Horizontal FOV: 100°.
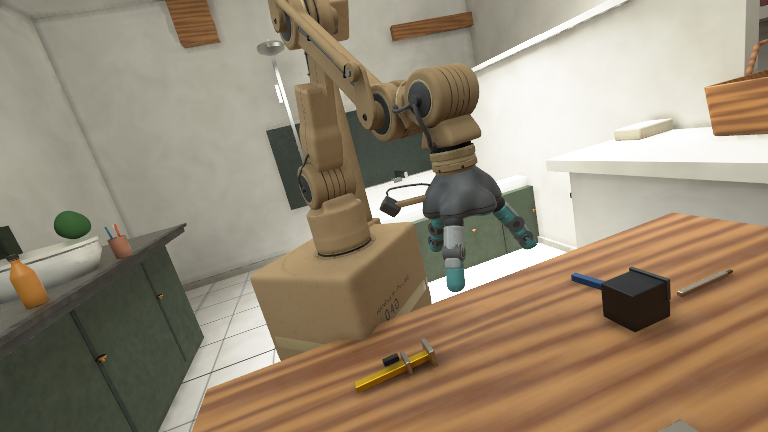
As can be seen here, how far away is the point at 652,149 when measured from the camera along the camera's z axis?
1362mm

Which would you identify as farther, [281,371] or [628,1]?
[628,1]

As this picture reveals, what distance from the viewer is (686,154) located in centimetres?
117.1

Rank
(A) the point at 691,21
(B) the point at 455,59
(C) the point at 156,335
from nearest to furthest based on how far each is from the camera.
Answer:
1. (A) the point at 691,21
2. (C) the point at 156,335
3. (B) the point at 455,59

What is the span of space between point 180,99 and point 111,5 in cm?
101.6

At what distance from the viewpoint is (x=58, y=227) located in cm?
194.2

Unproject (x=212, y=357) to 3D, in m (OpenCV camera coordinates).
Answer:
(-1.243, 1.026, 2.367)

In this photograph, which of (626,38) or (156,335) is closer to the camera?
(626,38)

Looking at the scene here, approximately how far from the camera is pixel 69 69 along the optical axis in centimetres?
332.6

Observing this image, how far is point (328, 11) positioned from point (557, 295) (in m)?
0.75

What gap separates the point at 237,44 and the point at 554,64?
3.29 meters

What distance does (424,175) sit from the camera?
4307 millimetres

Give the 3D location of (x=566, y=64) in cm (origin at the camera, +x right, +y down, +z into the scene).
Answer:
(119.0, -98.8, 213.0)

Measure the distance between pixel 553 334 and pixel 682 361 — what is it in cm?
17.3

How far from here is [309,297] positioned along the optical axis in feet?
2.47

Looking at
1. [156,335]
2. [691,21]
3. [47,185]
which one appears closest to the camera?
[691,21]

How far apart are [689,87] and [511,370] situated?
1.81 metres

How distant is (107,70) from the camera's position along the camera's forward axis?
3410 millimetres

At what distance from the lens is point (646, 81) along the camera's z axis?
1.71 meters

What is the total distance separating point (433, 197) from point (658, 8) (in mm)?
1946

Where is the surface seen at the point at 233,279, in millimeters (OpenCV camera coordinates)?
(-1825, 770, 3960)

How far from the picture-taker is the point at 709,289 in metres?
0.61

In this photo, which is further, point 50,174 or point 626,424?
point 50,174
